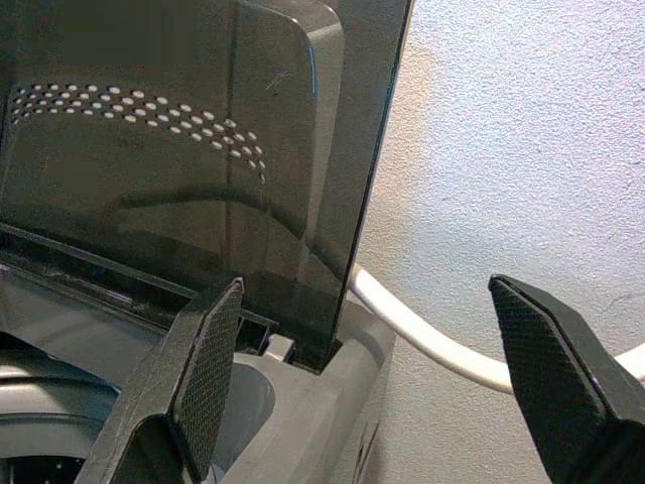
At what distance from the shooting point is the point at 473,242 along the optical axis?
0.40 meters

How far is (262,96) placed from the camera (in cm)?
26.7

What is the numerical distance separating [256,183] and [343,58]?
3.94 inches

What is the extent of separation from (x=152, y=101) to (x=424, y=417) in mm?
418

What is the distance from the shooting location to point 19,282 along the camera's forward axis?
355mm

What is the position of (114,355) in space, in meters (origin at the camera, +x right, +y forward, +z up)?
(-0.159, 0.317, -0.090)

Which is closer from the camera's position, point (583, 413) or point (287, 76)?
point (583, 413)

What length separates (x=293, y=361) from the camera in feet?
0.89

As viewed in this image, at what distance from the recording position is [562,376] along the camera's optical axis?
0.255 feet

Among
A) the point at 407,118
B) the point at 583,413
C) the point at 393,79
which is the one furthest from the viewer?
the point at 407,118

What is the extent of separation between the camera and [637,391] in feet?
0.23

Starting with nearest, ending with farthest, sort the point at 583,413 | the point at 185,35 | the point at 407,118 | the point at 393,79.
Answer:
the point at 583,413, the point at 393,79, the point at 185,35, the point at 407,118

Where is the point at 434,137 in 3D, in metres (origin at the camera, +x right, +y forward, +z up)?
(0.111, 0.398, 0.098)

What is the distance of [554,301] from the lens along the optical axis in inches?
3.57

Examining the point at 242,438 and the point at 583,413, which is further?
the point at 242,438

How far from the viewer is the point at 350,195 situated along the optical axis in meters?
0.24

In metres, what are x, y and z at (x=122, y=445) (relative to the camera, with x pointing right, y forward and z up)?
(-0.030, 0.062, -0.031)

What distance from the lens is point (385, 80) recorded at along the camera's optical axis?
226mm

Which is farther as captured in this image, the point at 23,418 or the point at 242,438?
the point at 23,418

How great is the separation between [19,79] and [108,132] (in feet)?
0.36

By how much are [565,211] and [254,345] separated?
29.9 cm

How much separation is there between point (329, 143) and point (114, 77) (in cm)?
19.4

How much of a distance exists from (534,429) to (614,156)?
0.35 metres
